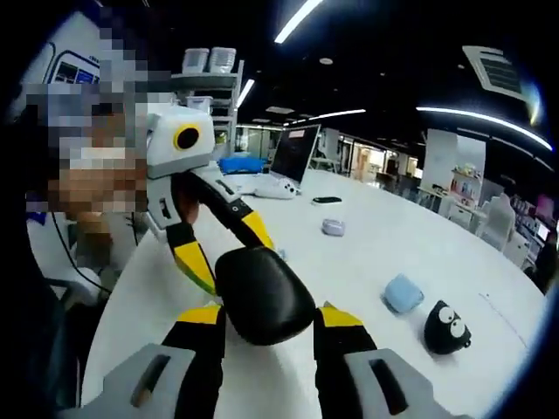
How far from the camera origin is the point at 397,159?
4.670 m

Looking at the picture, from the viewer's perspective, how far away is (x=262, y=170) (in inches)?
43.65

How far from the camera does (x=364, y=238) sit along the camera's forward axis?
1.181ft

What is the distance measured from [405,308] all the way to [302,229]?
0.842 ft

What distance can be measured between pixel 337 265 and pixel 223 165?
3.250 ft

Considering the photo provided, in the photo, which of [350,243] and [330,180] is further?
[330,180]

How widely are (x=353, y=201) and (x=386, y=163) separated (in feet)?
18.540

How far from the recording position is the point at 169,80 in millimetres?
1424

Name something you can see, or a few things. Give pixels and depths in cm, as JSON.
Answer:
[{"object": "laptop", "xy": [293, 156], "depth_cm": 70.1}, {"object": "phone", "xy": [326, 200], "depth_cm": 56.3}]

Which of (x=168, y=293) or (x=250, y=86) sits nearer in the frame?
(x=168, y=293)

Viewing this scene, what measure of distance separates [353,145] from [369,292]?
6.057 m

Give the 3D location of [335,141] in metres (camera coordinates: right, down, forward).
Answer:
(2.105, -2.642, 5.490)

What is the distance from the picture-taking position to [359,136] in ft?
16.590

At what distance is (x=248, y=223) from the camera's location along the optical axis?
0.580ft

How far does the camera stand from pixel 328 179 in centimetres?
113.3

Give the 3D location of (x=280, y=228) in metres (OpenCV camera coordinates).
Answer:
(0.017, 0.015, 0.375)

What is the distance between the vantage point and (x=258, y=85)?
11.593ft

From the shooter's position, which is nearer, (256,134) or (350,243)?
(350,243)
